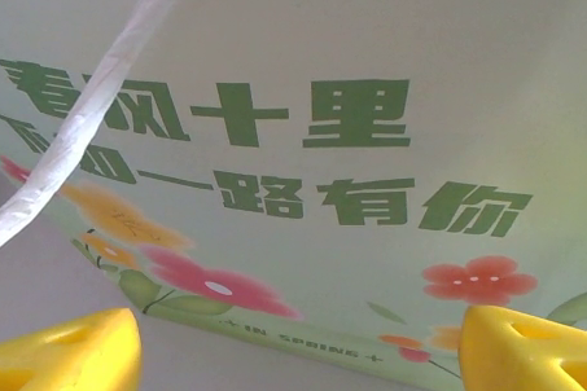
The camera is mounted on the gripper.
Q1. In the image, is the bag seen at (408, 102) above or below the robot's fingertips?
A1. above

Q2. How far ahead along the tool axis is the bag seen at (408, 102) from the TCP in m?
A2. 0.011

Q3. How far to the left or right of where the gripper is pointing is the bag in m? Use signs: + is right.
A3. 0.018

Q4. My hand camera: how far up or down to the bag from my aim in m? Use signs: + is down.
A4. -0.041

